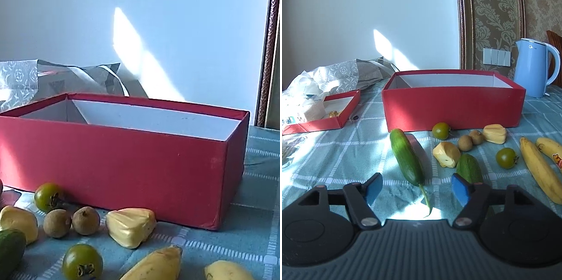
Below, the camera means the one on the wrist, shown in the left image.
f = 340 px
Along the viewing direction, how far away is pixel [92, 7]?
103.2 centimetres
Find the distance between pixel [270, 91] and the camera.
78.7 centimetres
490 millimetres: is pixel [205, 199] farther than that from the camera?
nope
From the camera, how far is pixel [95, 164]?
37.1 centimetres
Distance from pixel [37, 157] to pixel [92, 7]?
76.7 centimetres
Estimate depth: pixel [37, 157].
40.2 centimetres
